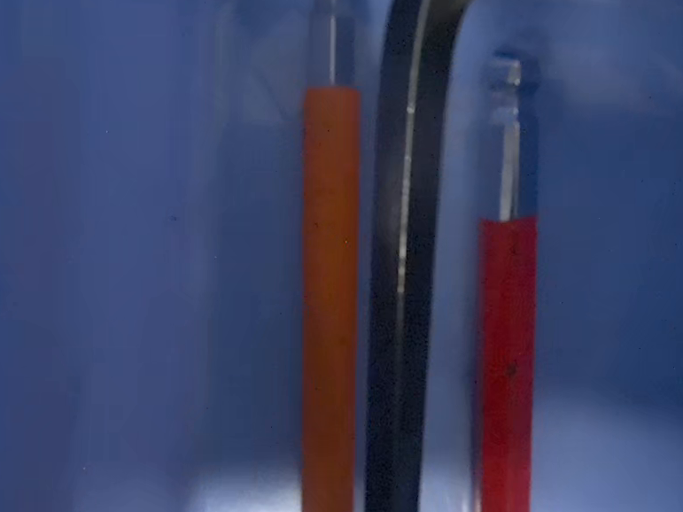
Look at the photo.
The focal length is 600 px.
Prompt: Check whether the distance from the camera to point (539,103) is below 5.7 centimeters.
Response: no

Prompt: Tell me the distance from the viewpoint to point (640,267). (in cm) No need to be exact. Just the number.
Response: 12

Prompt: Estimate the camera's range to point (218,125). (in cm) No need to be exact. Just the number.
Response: 11

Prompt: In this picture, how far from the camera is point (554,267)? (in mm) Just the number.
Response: 119

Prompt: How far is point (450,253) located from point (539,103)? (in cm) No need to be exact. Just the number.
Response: 3

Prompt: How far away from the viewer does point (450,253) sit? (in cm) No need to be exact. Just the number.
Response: 12

